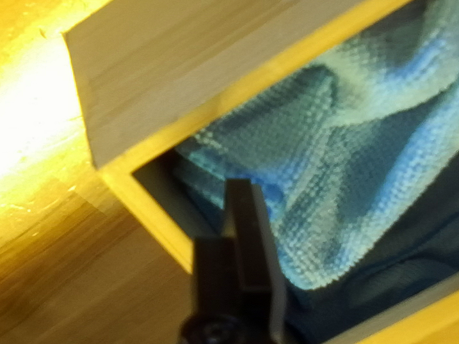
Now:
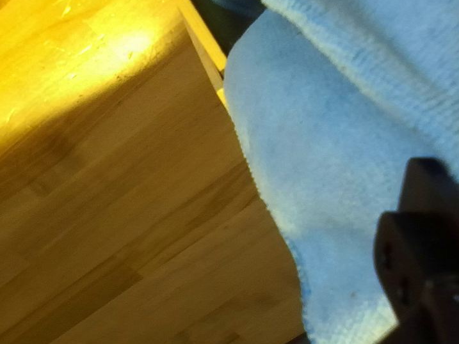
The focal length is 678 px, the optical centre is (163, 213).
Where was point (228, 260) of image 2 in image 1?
out of view
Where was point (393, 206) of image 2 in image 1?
moved
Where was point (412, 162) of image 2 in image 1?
moved
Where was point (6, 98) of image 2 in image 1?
out of view
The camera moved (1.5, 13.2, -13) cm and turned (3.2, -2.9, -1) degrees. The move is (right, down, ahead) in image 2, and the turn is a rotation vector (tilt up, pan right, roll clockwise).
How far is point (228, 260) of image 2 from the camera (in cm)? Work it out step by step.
Match in image 1: out of view, so can't triangulate
Depth ≈ 65.4 cm
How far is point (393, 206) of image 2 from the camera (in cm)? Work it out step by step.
Match in image 1: it moved, so can't triangulate
Depth ≈ 15.0 cm
